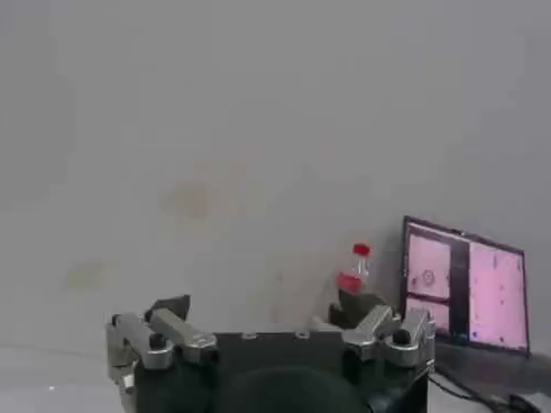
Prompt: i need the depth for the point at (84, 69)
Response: 59.5 centimetres

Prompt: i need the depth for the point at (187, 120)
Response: 65.2 centimetres

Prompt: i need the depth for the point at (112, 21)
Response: 60.1 centimetres

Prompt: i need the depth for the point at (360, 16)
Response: 72.7 centimetres

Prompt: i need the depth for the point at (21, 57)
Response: 56.7 centimetres

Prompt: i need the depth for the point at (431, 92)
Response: 79.3 centimetres

